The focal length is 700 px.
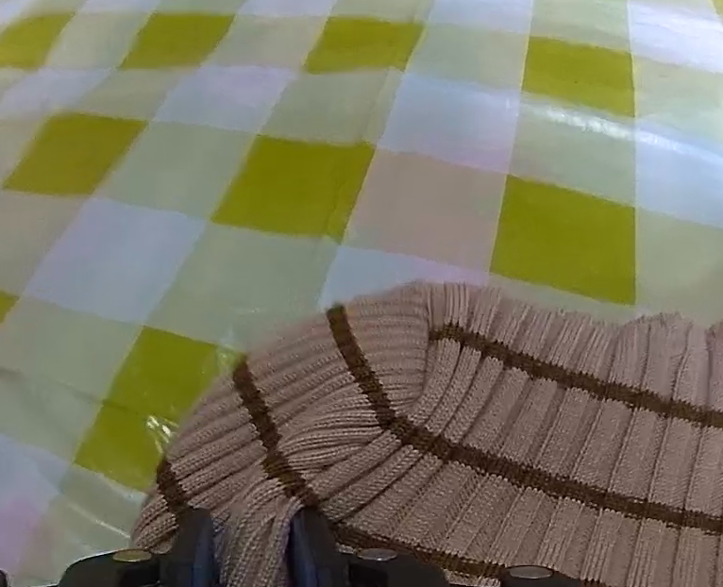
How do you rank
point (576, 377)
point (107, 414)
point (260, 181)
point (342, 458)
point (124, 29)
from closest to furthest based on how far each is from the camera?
point (342, 458) → point (576, 377) → point (107, 414) → point (260, 181) → point (124, 29)

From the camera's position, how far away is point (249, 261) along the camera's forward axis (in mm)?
260

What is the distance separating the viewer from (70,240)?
0.269m

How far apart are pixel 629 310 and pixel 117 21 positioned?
1.109 ft

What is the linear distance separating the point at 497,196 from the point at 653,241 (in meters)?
0.067

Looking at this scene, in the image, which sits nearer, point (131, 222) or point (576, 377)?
point (576, 377)

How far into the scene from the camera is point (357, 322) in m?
0.167

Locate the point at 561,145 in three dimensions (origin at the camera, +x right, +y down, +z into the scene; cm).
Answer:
(9.0, -6.6, 30.2)

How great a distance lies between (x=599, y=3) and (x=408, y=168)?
19.1cm

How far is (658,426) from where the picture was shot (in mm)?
157

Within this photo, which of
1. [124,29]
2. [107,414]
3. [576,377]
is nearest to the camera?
[576,377]

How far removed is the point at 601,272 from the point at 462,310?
4.35 inches

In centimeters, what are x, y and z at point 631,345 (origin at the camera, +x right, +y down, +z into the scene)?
(6.8, 1.2, 16.8)

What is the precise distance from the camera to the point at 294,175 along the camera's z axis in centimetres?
29.2

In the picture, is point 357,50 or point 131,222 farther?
point 357,50

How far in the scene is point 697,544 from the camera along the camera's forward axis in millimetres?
140

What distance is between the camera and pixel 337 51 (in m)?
0.354

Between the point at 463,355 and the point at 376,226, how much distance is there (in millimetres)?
117

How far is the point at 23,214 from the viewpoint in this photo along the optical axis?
0.923 feet

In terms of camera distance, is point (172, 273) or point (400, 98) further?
point (400, 98)

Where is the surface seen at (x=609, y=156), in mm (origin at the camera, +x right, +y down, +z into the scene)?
(112, -62, 299)

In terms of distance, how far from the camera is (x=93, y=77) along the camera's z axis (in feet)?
1.175

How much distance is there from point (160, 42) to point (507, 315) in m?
0.296
